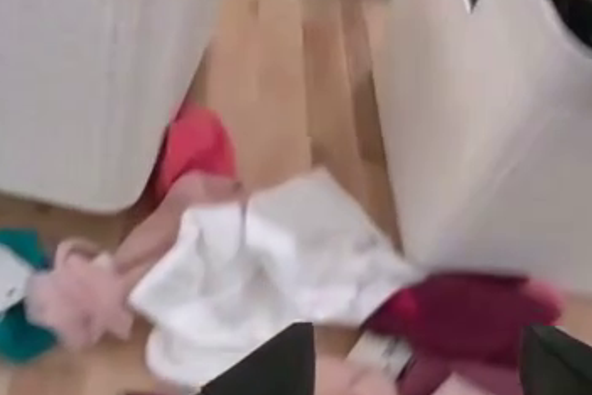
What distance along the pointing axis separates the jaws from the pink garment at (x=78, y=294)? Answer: about 6.3 in
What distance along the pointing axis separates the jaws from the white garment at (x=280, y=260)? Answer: about 8.5 in
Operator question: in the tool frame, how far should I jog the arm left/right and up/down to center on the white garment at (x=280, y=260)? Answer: left 2.4 in; down 2.6 in
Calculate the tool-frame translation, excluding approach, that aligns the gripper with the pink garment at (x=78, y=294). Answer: left 6.2 in; down 2.5 in
